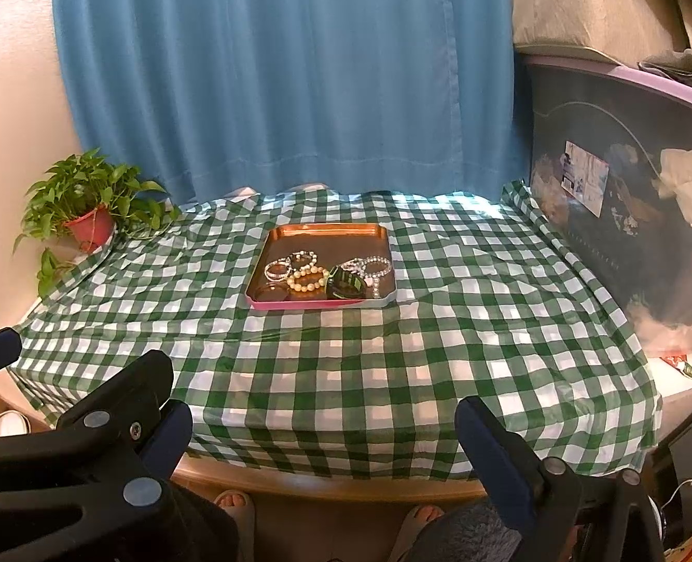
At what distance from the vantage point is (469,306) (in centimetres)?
48.9

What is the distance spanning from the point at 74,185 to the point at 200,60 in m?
0.454

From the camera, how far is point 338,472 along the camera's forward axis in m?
0.407

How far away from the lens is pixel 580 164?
0.481 metres

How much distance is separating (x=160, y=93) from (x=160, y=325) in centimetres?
63.4

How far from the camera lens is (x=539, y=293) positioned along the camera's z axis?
1.646 ft

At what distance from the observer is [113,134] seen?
2.216 feet

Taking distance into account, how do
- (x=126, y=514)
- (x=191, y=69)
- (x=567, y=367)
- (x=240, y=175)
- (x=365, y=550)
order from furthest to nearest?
(x=240, y=175), (x=191, y=69), (x=365, y=550), (x=567, y=367), (x=126, y=514)

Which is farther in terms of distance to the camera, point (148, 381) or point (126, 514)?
point (148, 381)

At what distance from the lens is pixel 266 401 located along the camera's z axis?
0.373 meters

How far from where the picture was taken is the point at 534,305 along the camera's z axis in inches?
19.02

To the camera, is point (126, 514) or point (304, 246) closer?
point (126, 514)

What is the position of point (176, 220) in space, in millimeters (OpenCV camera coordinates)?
(-476, -181, 802)

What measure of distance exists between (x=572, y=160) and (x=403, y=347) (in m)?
0.535

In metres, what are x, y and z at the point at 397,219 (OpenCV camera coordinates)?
(0.120, -0.144, 0.727)

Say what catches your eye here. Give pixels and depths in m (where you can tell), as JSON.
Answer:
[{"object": "cream bead bracelet", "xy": [306, 280]}, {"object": "red pot", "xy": [90, 211], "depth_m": 0.637}]

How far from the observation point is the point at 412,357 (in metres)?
0.418

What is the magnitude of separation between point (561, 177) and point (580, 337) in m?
0.376
